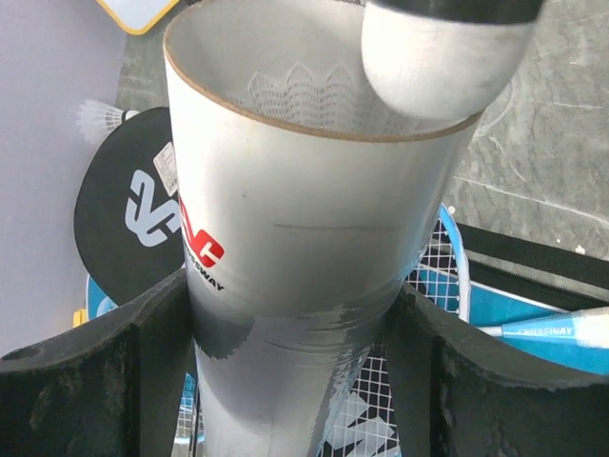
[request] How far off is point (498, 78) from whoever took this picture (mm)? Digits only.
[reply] 80
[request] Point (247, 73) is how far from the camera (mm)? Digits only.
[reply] 116
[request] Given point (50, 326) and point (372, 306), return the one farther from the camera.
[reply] point (50, 326)
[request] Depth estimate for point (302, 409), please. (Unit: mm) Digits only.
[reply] 127
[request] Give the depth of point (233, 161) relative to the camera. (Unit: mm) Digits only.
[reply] 81
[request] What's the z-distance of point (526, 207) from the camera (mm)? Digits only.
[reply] 308
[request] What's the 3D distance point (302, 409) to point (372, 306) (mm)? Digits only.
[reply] 45
